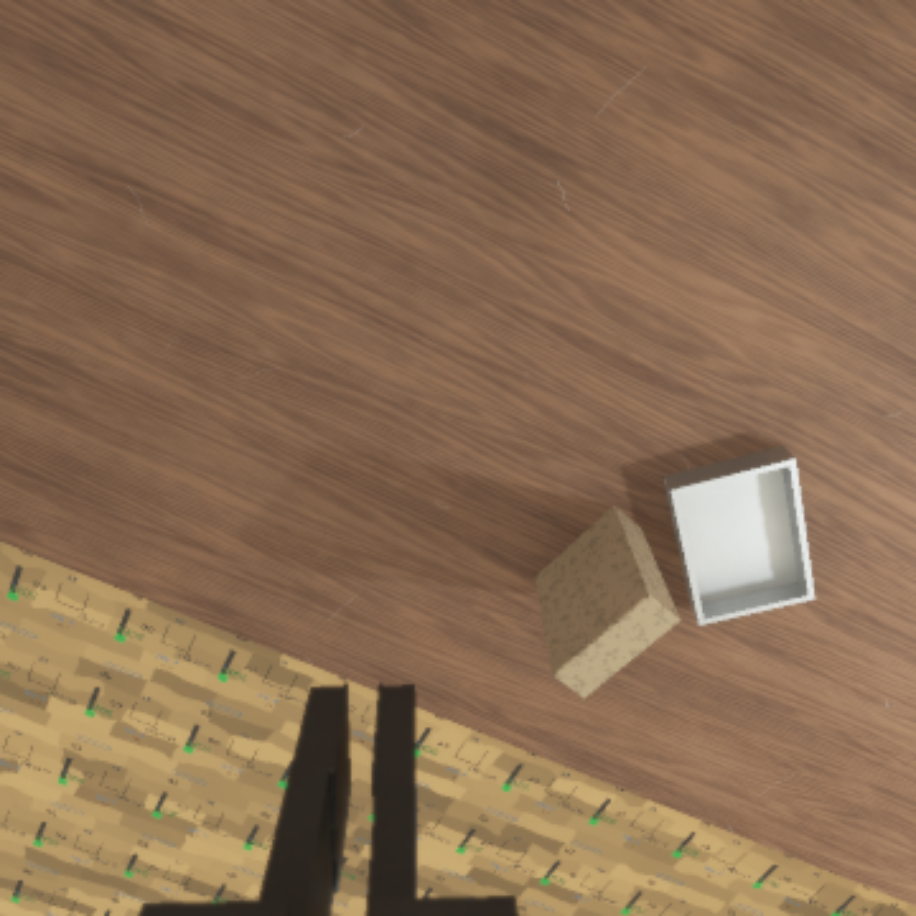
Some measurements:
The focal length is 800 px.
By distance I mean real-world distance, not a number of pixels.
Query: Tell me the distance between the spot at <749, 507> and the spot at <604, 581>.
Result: ~10.6 cm
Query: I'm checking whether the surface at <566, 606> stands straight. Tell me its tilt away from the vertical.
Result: ~0 deg
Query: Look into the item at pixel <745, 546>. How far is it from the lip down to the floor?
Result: ~1.4 cm
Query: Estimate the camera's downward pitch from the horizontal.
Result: ~65 deg
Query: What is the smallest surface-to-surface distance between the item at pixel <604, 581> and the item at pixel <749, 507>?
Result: ~1.8 cm
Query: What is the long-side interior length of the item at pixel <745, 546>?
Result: ~8.7 cm
